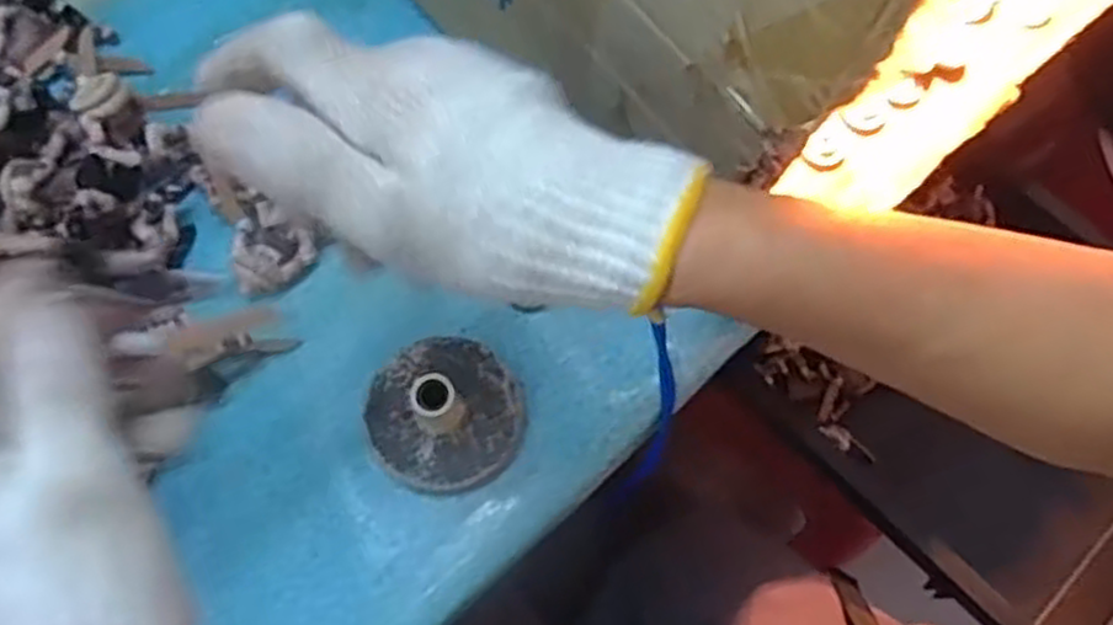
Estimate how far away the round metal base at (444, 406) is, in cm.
45.1
